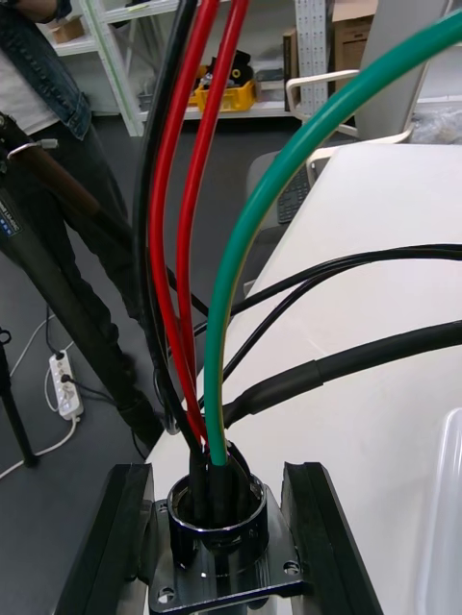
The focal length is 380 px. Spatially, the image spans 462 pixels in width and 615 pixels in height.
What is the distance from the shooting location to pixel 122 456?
3.236 feet

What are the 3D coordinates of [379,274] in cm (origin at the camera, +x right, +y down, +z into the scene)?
(20.0, -4.2, 49.6)

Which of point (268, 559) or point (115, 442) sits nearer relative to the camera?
point (268, 559)

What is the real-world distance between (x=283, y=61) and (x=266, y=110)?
0.31 meters

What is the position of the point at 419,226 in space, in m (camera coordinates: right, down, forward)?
(0.277, -0.116, 0.543)

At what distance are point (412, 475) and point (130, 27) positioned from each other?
3268 millimetres

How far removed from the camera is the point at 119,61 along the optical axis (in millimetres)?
2591

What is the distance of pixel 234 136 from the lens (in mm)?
2583

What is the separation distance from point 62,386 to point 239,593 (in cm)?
122.9

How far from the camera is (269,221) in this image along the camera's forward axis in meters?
1.10

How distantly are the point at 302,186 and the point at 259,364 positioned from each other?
87.5 cm

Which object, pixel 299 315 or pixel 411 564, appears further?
pixel 299 315

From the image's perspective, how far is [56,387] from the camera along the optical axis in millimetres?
1178

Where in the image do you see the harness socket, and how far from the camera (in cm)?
(218, 507), 8.6 cm

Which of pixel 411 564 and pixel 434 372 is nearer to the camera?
pixel 411 564

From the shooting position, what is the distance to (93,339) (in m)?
0.57

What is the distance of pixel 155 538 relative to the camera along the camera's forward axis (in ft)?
0.29

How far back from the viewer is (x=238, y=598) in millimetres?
76
